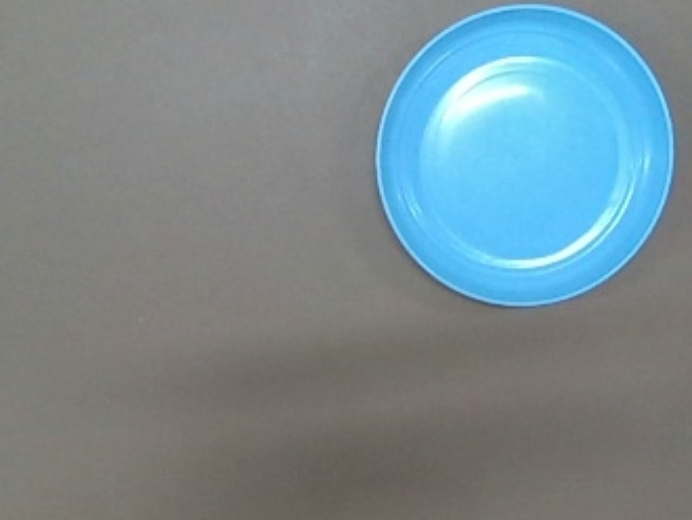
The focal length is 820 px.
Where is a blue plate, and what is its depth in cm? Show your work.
Pixel: (527, 131)
Opposite edges: (524, 5), (524, 305)
Apparent size = 305 - 5 = 300 px
True size ~ 19.7 cm
Depth = focal length * true size / apparent size = 820 * 19.7 / 300 = 53.8 cm
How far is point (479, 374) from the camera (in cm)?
58.1
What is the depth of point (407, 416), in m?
0.58
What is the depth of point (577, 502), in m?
0.60
